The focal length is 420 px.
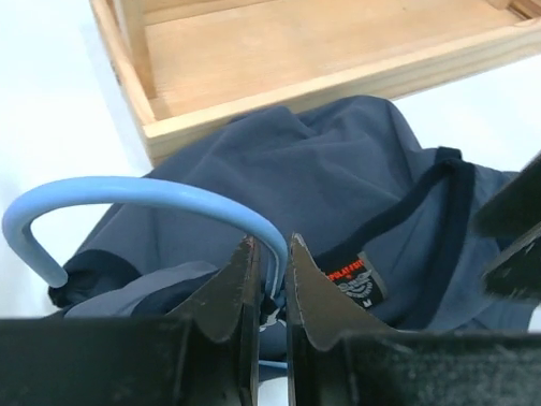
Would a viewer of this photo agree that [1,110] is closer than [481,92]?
Yes

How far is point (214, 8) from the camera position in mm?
527

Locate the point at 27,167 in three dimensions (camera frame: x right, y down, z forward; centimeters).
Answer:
(-22.6, -3.4, 38.7)

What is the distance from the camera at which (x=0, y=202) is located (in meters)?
0.36

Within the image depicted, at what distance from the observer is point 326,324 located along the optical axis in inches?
2.95

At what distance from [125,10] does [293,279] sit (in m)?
0.34

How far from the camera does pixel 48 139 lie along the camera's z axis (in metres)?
0.41

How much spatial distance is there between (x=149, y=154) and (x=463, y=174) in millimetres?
263

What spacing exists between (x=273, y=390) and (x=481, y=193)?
0.21m

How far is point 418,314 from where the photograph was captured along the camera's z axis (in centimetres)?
30.4

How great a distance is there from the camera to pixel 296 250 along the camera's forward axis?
0.13 meters

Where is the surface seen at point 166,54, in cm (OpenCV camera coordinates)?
(-12.0, -17.3, 48.1)

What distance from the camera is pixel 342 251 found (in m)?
0.32

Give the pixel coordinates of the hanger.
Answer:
[136,189]

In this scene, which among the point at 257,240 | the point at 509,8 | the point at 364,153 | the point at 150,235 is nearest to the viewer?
the point at 257,240

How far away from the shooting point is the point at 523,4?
0.57 meters

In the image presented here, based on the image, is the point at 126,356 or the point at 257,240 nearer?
the point at 126,356

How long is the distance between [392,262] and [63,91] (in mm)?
375
